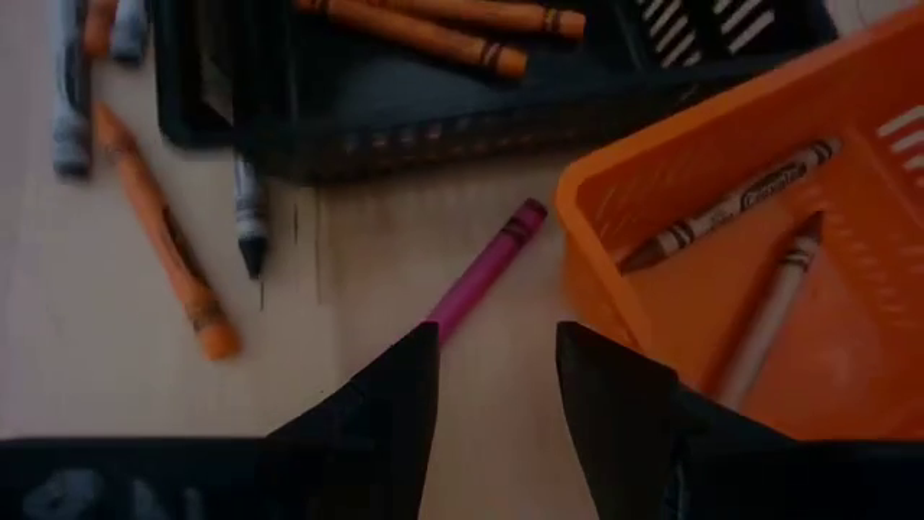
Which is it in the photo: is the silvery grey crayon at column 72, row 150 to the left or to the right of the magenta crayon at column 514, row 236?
left
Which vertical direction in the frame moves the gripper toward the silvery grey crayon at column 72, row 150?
up
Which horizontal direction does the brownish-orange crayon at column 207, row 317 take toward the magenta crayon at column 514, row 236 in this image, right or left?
right
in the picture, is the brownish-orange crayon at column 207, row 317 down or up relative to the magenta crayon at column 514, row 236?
down
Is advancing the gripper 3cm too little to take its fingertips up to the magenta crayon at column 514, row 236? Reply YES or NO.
YES
